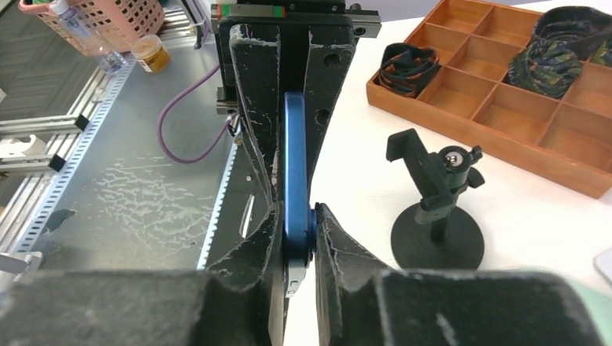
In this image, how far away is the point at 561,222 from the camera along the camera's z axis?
0.419 meters

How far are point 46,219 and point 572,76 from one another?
89.2 cm

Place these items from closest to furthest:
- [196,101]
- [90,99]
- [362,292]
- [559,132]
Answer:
[362,292] → [559,132] → [196,101] → [90,99]

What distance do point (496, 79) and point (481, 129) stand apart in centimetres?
14.9

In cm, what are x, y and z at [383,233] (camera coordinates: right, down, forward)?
(10.6, 8.2, 46.6)

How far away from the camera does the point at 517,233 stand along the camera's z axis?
16.68 inches

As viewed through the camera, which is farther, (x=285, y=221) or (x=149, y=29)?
(x=149, y=29)

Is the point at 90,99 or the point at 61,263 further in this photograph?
the point at 90,99

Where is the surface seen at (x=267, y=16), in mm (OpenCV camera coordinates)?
(-17, -69, 149)

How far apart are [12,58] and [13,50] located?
0.138 metres

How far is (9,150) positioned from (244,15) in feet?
2.926

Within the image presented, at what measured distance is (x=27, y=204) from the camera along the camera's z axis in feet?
2.175

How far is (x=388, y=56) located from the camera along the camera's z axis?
1.800 ft

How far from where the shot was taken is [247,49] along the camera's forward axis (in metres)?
0.147

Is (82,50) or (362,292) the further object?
(82,50)

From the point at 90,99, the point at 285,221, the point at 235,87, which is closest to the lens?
the point at 285,221

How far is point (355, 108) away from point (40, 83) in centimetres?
297.4

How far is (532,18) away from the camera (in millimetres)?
554

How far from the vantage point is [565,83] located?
465mm

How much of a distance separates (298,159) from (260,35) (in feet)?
0.206

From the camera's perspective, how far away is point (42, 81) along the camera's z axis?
8.537ft

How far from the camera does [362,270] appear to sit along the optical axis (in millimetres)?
75

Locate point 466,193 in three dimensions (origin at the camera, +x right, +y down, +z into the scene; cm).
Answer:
(22.2, 2.9, 46.7)
